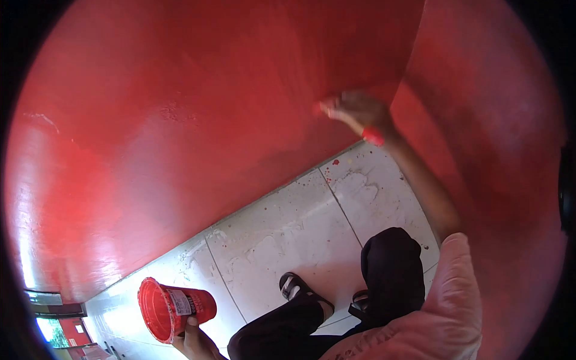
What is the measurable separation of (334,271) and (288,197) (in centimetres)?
34.1

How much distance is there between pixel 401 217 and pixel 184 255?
1.008m

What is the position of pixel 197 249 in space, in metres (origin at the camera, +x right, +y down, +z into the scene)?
(-0.436, 0.331, 0.773)

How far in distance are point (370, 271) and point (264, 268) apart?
0.456 m

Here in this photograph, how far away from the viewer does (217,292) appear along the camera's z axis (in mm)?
698

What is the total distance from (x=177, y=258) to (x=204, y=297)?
770 mm

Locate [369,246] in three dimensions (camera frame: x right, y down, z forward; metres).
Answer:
(0.187, 0.151, 0.377)

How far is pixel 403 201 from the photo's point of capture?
0.609m

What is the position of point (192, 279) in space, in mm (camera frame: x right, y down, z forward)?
(-479, 492, 743)

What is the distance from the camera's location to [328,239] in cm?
65.9

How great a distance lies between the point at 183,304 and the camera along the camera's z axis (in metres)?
0.170

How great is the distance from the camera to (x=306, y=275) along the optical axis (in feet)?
2.121

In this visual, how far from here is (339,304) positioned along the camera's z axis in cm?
58.2

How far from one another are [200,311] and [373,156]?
28.67 inches

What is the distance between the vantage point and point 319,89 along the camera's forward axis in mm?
316

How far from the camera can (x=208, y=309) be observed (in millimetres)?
206

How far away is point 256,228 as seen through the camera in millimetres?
733
